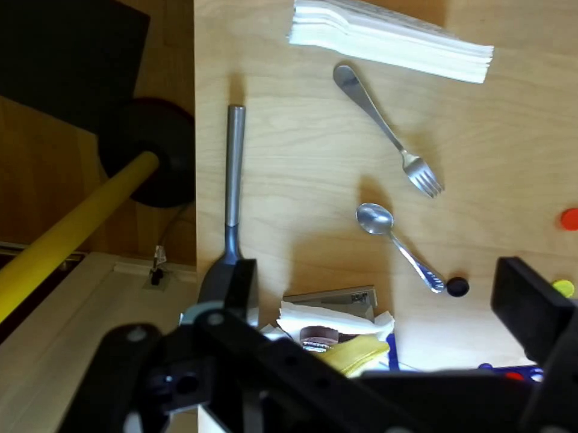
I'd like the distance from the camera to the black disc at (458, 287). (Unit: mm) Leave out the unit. 641
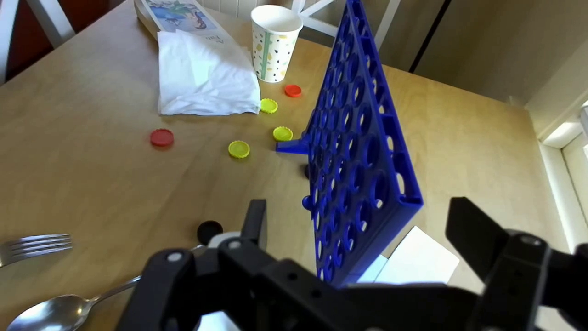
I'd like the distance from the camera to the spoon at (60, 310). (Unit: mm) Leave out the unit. 322
